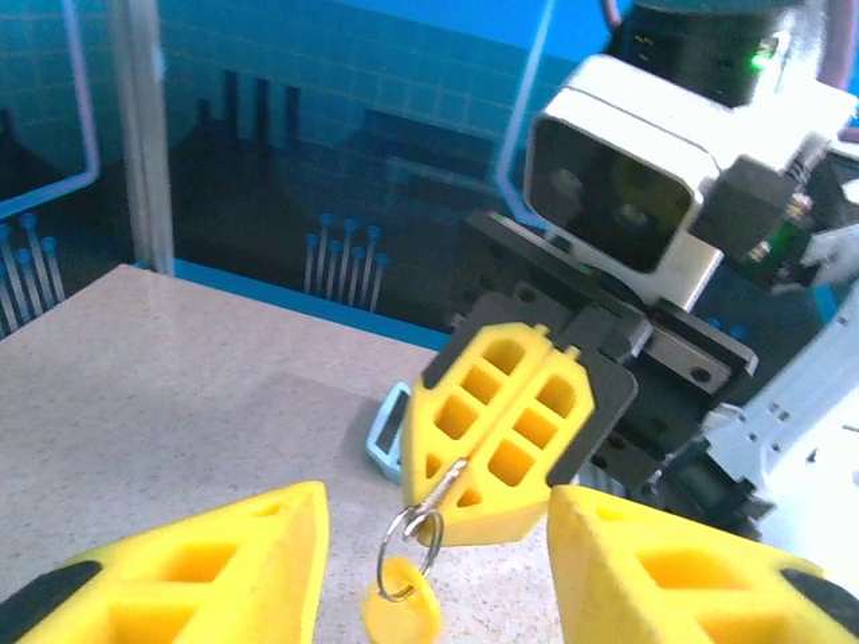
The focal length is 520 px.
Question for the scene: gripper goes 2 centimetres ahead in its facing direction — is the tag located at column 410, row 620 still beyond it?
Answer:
No.
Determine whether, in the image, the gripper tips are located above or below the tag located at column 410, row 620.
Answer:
Above.
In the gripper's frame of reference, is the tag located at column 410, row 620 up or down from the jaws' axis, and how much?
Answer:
4.5 centimetres down.
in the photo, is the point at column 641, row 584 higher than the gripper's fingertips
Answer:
No.
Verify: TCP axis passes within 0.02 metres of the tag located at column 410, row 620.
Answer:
No.
